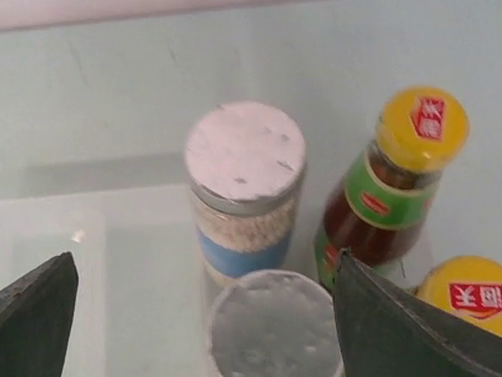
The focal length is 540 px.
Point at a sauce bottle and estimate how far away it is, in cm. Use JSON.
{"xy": [381, 196], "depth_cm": 23.8}
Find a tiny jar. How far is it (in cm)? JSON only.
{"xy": [245, 145], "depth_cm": 25.3}
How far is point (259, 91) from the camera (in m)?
0.449
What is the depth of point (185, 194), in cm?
41.4
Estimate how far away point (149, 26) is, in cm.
48.4
